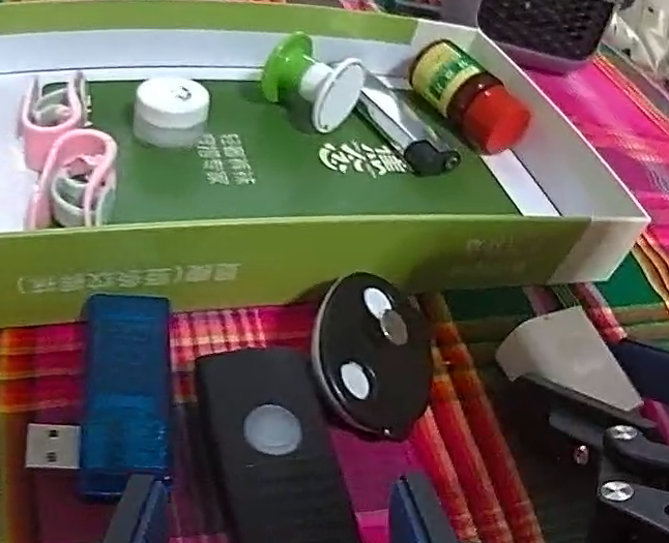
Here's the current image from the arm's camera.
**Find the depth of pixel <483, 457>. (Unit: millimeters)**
It's 172 millimeters away.

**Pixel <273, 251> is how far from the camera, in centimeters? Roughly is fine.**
Its depth is about 17 centimeters.

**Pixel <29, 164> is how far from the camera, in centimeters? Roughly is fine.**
Maybe 20 centimeters.

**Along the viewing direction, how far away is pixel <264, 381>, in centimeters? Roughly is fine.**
I'd estimate 15 centimeters.

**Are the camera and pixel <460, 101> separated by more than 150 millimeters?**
yes

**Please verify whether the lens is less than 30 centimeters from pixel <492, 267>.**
yes

